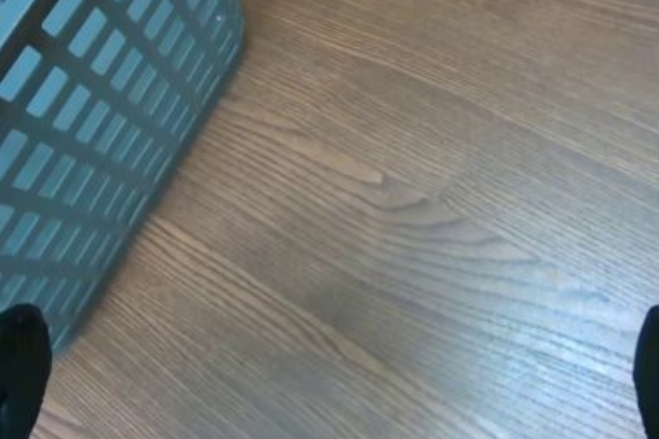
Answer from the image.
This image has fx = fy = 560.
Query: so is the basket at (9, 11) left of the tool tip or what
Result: Yep
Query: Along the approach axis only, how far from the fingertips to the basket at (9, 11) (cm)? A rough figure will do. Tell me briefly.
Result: Around 15 cm forward.
